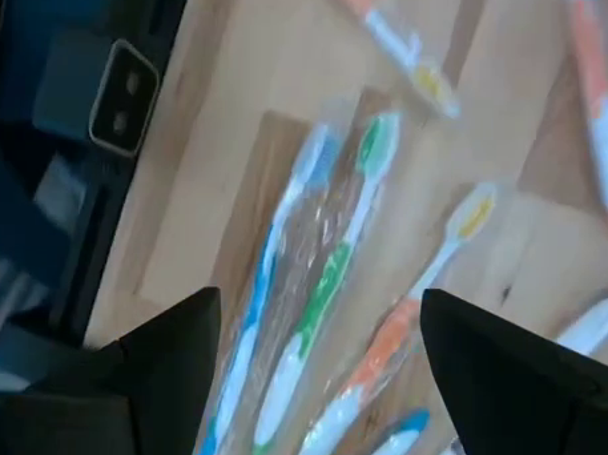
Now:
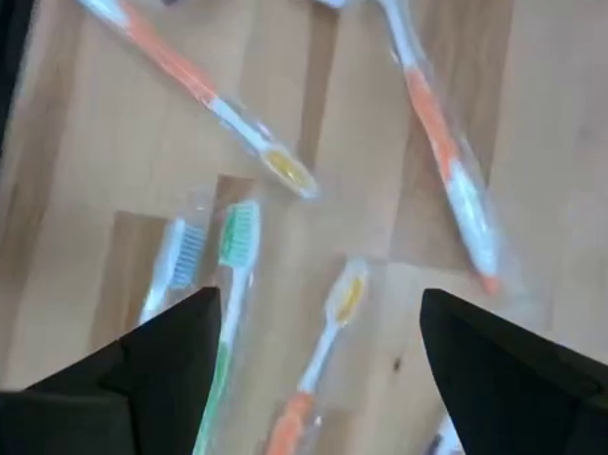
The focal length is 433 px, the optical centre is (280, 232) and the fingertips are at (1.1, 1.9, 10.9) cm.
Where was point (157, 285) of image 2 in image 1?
[296, 180]
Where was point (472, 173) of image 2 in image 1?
out of view
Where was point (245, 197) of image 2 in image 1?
[386, 110]
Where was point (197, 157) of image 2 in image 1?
[344, 67]
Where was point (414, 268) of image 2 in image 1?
[541, 199]
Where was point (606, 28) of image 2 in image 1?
out of view
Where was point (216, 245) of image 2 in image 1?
[354, 151]
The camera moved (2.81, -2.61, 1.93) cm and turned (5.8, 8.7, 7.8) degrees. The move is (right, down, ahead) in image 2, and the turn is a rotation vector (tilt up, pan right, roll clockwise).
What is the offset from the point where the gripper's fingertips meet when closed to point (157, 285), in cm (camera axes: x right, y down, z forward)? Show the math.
Same point in image 1: (296, 180)
Lens distortion: small
Without the rotation = (296, 180) rotated by (-5.8, -8.7, -7.8) degrees = (226, 227)
Parallax in x = 226 - 157 = 69 px
Pixels from centre = 226 - 280 = -54 px
Depth = (focal length * move right - pixels from centre * move ahead) / parallax = (433 * 2.81 - (-54) * 1.93) / 69 = (1216.73 - (-104.22)) / 69 = 1320.95 / 69 = 19.1 cm
Right of the camera = (x - centre x) * depth / focal length = (157 - 280) * 19.1 / 433 = -5.4 cm
Down from the camera = (y - centre y) * depth / focal length = (285 - 232) * 19.1 / 433 = 2.3 cm
Offset = (right, down, depth) - fingertips = (-5.4, 2.3, 19.1) - (1.1, 1.9, 10.9) = (-6.5, 0.4, 8.2) cm
Between the fingers? no
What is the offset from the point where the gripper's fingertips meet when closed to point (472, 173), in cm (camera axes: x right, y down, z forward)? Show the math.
Same point in image 1: out of view, so can't triangulate
Estimated depth: about 21.0 cm
Right of the camera = (x - centre x) * depth / focal length = (472 - 280) * 21.0 / 433 = 9.3 cm
Down from the camera = (y - centre y) * depth / focal length = (173 - 232) * 21.0 / 433 = -2.9 cm
Offset = (right, down, depth) - fingertips = (9.3, -2.9, 21.0) - (1.1, 1.9, 10.9) = (8.2, -4.8, 10.1) cm
Between the fingers? no
